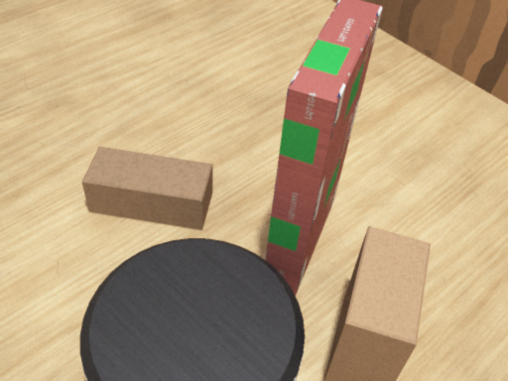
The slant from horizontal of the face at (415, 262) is 0 deg.
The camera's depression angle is 48 deg.
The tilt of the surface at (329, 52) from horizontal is 0 deg.
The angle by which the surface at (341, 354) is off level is 90 deg.
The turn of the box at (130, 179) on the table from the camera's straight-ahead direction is 85 deg.
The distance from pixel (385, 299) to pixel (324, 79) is 3 inches.
